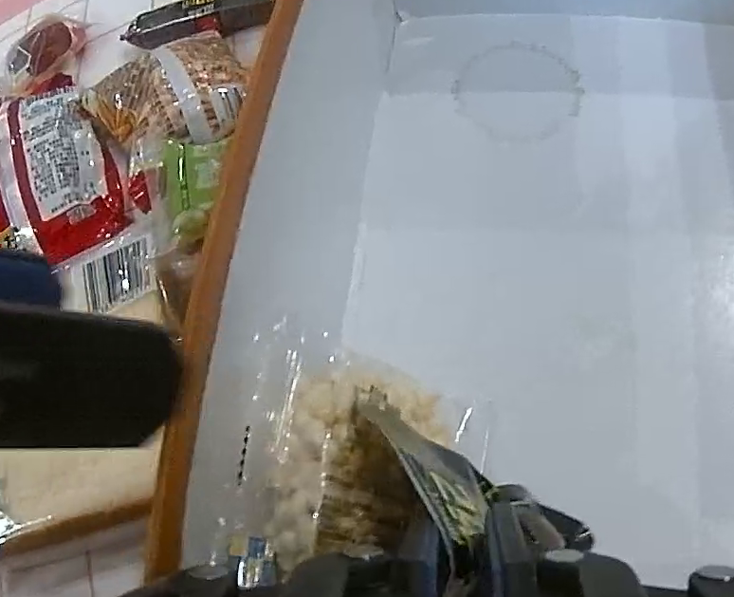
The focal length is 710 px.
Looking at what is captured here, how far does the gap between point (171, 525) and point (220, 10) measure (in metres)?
0.289

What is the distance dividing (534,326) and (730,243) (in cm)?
8.5

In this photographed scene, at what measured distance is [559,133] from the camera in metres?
0.287

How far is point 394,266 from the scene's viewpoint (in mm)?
276

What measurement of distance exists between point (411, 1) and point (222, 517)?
0.264 metres

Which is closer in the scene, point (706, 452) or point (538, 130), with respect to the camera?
point (706, 452)

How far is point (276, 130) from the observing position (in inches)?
7.42

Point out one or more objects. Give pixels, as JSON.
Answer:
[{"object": "snack bag", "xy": [359, 463]}]

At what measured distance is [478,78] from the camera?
1.009 feet

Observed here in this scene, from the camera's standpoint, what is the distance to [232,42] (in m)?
0.355

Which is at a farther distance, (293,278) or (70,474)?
(70,474)

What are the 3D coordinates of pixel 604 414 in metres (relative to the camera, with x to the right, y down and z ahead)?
(0.082, 0.040, 0.234)

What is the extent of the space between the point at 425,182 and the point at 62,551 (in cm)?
21.1

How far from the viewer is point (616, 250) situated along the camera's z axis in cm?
25.9

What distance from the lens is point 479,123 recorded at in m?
0.296

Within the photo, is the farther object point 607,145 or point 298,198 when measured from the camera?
point 607,145

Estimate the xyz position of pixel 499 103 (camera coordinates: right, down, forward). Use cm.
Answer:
(5.6, -8.6, 29.9)

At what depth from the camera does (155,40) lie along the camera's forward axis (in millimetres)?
356
